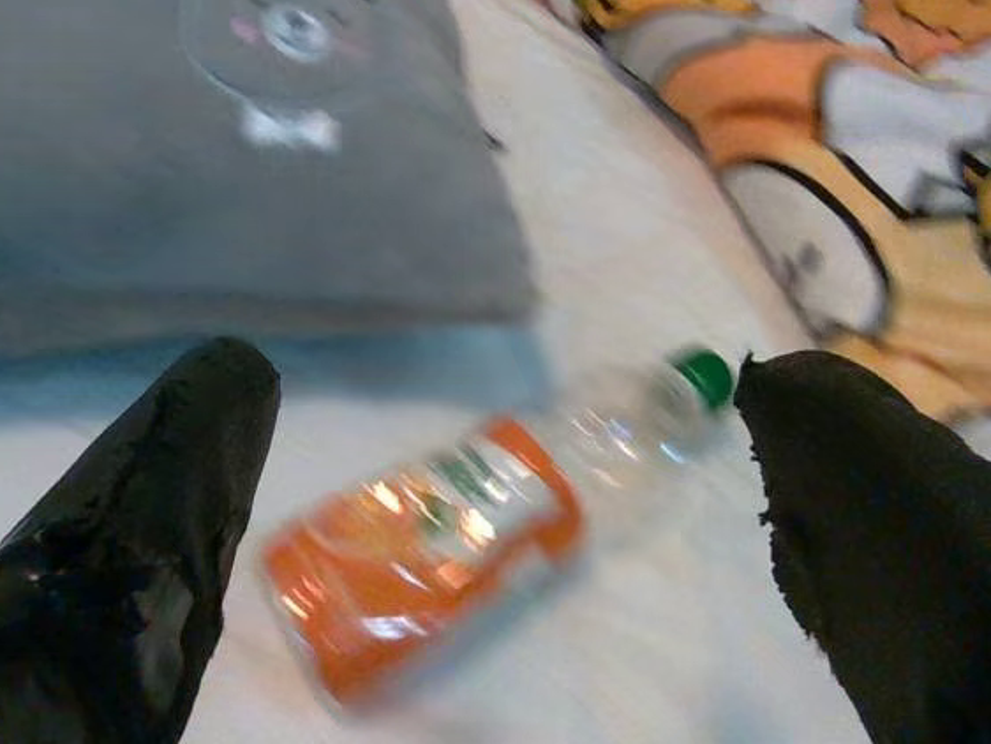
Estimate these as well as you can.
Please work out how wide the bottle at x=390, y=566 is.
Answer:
5.3 cm
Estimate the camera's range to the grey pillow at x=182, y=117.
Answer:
23.1 cm
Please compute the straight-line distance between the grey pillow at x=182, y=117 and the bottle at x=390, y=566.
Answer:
15.5 cm
